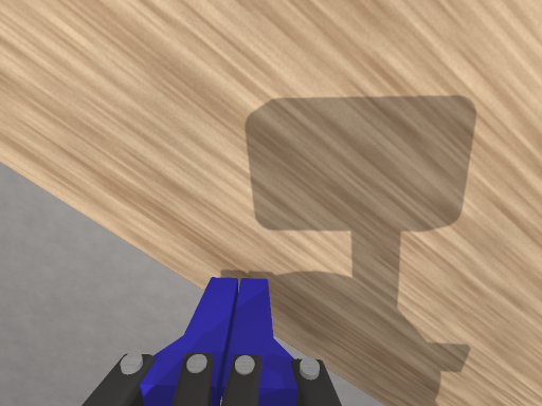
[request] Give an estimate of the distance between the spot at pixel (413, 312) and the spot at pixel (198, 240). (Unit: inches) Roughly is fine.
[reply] About 4 in.
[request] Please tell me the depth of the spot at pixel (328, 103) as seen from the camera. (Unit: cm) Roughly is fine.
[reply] About 8 cm.
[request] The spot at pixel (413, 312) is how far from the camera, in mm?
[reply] About 109 mm.
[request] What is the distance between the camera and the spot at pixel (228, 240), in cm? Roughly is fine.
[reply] About 10 cm.
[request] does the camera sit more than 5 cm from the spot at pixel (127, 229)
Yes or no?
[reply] Yes.
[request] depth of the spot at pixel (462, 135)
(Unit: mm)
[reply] About 83 mm.
